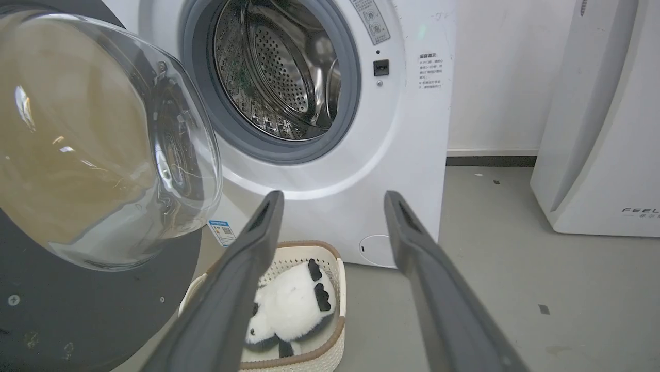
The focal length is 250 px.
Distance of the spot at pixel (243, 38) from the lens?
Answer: 76.9 centimeters
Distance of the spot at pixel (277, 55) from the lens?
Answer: 78.2 centimeters
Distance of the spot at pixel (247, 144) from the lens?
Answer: 53.8 centimeters
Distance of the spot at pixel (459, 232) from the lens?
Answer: 70.3 centimeters
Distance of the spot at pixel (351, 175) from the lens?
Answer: 49.7 centimeters
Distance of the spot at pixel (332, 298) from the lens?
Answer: 49.4 centimeters
